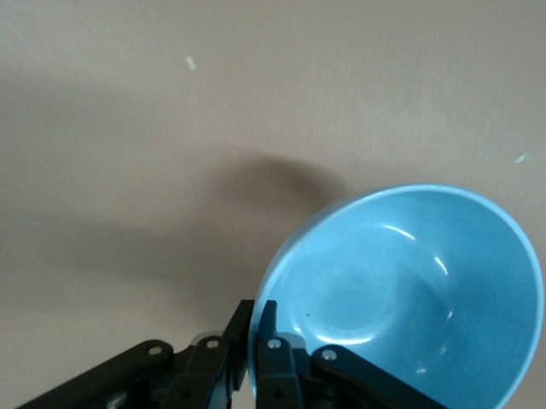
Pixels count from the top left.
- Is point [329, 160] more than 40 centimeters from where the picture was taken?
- no
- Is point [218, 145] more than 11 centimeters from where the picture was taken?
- yes
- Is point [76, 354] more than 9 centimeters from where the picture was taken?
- yes
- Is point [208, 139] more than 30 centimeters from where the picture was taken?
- no
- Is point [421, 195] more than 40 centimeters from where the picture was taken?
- no
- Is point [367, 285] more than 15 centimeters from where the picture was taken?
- yes
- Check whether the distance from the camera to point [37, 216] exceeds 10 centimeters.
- yes
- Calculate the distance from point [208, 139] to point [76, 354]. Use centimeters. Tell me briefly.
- 17 centimeters
